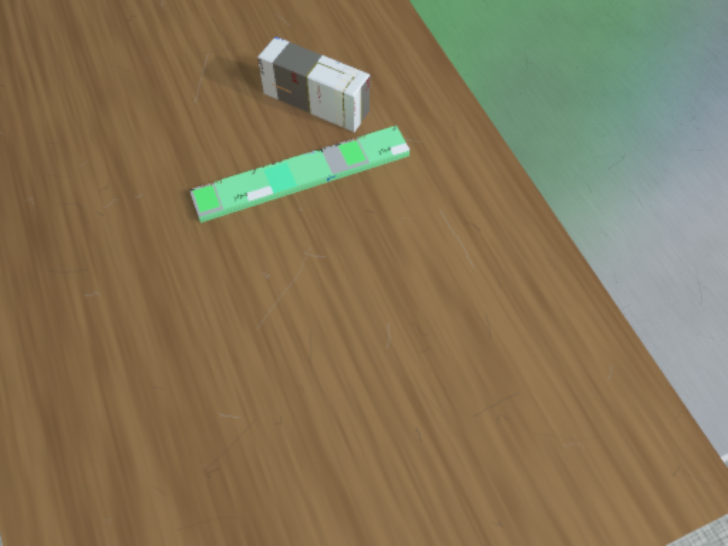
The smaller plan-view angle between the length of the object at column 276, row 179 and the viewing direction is 68 deg.
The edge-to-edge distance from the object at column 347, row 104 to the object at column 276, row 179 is 0.8 cm.
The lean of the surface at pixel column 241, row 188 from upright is 90 deg.
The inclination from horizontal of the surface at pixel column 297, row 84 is 90 deg.
